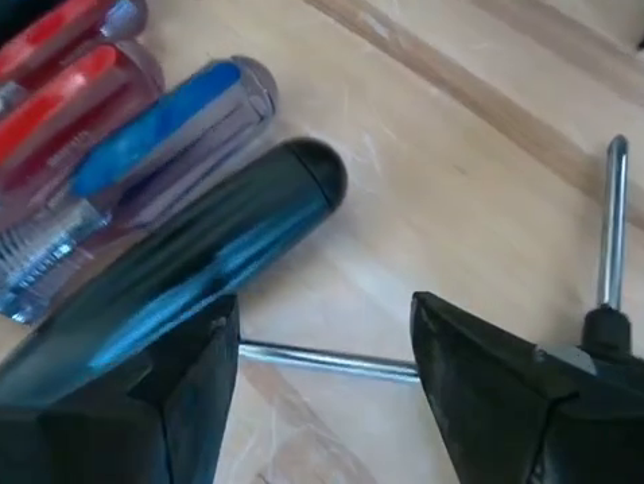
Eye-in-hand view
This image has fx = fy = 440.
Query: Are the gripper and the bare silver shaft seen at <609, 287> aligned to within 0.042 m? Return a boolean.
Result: false
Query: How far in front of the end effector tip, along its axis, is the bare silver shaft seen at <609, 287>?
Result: approx. 2.7 cm
